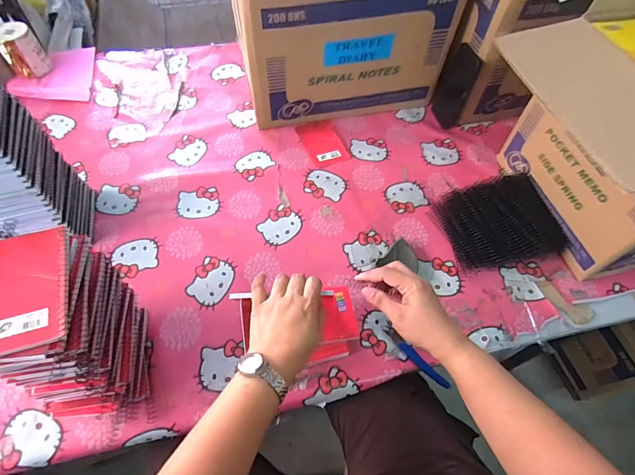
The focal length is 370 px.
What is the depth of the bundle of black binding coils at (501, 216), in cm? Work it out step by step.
Endpoints: (446, 237), (549, 209)
Physical span ~ 19.7 cm
Apparent span = sqrt((549 - 446)**2 + (237 - 209)**2) = 107 px
Depth = focal length * physical span / apparent span = 370 * 19.7 / 107 = 68.1 cm
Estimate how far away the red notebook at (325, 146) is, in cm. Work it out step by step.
Endpoints: (310, 123), (332, 164)
Physical span ~ 10.2 cm
Apparent span = sqrt((332 - 310)**2 + (164 - 123)**2) = 47 px
Depth = focal length * physical span / apparent span = 370 * 10.2 / 47 = 80.3 cm
